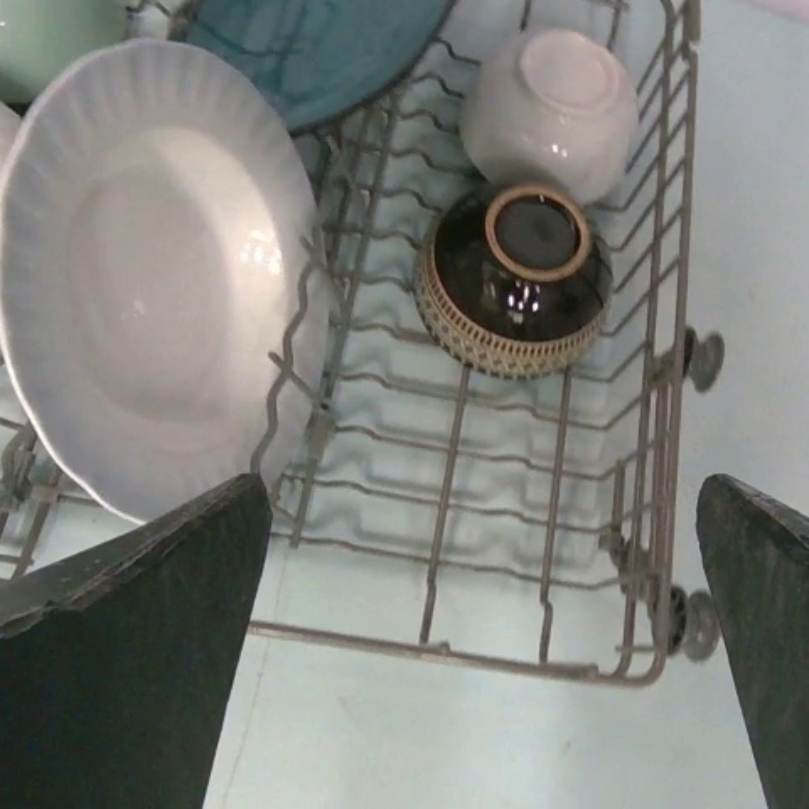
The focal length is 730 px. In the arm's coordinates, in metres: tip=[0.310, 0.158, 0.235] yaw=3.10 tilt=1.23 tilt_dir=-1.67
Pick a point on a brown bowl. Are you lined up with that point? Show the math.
Brown bowl: pixel (513, 278)
Where the gripper would land if it went straight down: (404, 591)
Offset right in the picture: about 0.043 m
Offset up in the picture: about 0.143 m
Picture right, in the arm's axes = (cos(yaw), sin(yaw)) = (cos(3.10), sin(3.10)) = (-0.999, 0.042)
Picture up, in the arm's axes = (-sin(yaw), cos(yaw)) = (-0.042, -0.999)
Move = offset right * picture right + offset up * picture up = 0.043 * (-0.999, 0.042) + 0.143 * (-0.042, -0.999) = (-0.049, -0.141) m
Goal = tip + move = (0.310, 0.158) + (-0.049, -0.141) = (0.261, 0.017) m
Length of the move = sqrt((-0.049)^2 + (-0.141)^2) = 0.149 m
Lined up (within 0.02 m)? 0.149 >= 0.02, so no
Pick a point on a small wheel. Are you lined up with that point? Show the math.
Small wheel: pixel (703, 358)
Where the gripper would land if it went straight down: (404, 591)
Offset right in the picture: about 0.129 m
Offset up in the picture: about 0.100 m
Picture right, in the arm's axes = (cos(yaw), sin(yaw)) = (cos(3.10), sin(3.10)) = (-0.999, 0.042)
Picture up, in the arm's axes = (-sin(yaw), cos(yaw)) = (-0.042, -0.999)
Move = offset right * picture right + offset up * picture up = 0.129 * (-0.999, 0.042) + 0.100 * (-0.042, -0.999) = (-0.133, -0.094) m
Goal = tip + move = (0.310, 0.158) + (-0.133, -0.094) = (0.177, 0.064) m
Length of the move = sqrt((-0.133)^2 + (-0.094)^2) = 0.163 m
Lined up (within 0.02 m)? 0.163 >= 0.02, so no
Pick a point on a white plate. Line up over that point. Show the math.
White plate: pixel (159, 272)
Where the gripper would land if it went straight down: (404, 591)
Offset right in the picture: about -0.111 m
Offset up in the picture: about 0.117 m
Picture right, in the arm's axes = (cos(yaw), sin(yaw)) = (cos(3.10), sin(3.10)) = (-0.999, 0.042)
Picture up, in the arm's axes = (-sin(yaw), cos(yaw)) = (-0.042, -0.999)
Move = offset right * picture right + offset up * picture up = -0.111 * (-0.999, 0.042) + 0.117 * (-0.042, -0.999) = (0.106, -0.122) m
Goal = tip + move = (0.310, 0.158) + (0.106, -0.122) = (0.416, 0.036) m
Length of the move = sqrt(0.106^2 + (-0.122)^2) = 0.162 m
Already lined up (within 0.02 m)? 0.162 >= 0.02, so no
